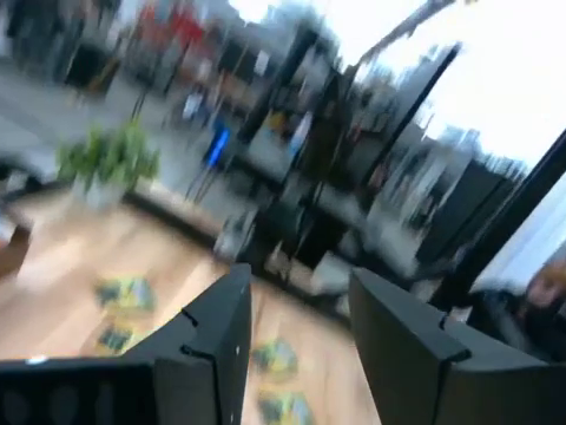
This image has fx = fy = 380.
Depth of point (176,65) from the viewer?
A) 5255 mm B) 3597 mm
B) 3597 mm
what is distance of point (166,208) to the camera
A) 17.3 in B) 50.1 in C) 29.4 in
C) 29.4 in
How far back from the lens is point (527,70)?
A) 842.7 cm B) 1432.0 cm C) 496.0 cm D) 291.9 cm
D) 291.9 cm
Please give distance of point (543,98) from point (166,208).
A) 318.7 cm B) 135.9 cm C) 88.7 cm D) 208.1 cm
A) 318.7 cm
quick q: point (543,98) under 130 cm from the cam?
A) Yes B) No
B) No
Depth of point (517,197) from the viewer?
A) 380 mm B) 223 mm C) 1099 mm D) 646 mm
D) 646 mm
